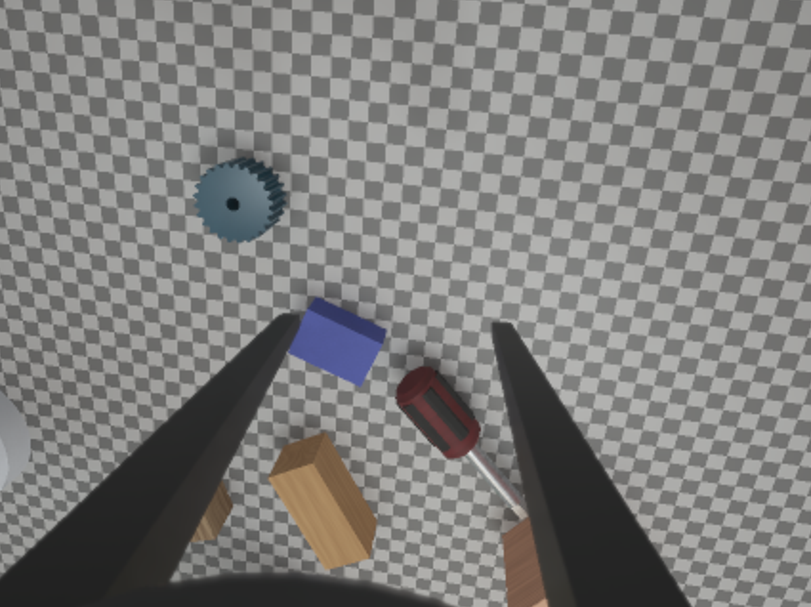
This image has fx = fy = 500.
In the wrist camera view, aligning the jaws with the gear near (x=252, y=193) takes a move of 7.4 centimetres left and 2.6 centimetres up.
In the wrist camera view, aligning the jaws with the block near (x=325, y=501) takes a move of 4.6 centimetres left and 14.8 centimetres down.
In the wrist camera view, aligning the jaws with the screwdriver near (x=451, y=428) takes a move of 2.3 centimetres right and 9.4 centimetres down.
